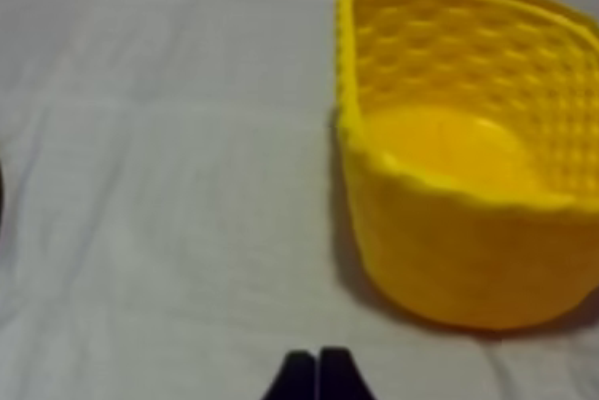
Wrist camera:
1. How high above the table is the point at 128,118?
0.0 centimeters
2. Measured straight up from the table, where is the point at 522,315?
2.1 centimeters
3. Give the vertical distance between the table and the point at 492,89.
2.4 centimeters
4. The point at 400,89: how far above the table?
1.8 centimeters
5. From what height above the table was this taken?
25.5 centimeters
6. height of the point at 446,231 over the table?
7.9 centimeters
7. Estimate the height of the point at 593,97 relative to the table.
6.3 centimeters
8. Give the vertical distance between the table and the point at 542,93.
3.7 centimeters
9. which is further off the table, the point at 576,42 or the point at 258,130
the point at 576,42
